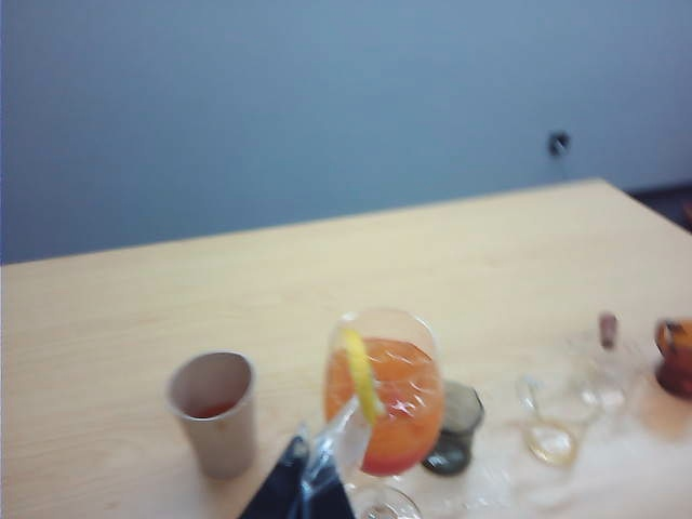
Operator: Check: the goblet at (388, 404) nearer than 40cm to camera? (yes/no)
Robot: Yes
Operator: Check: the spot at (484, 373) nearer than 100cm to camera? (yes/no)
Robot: Yes
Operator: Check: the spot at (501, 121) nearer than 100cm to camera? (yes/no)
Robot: No
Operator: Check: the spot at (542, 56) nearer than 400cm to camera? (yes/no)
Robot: Yes
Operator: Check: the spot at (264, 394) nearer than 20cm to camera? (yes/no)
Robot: No
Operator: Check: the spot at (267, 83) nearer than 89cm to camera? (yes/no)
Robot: No
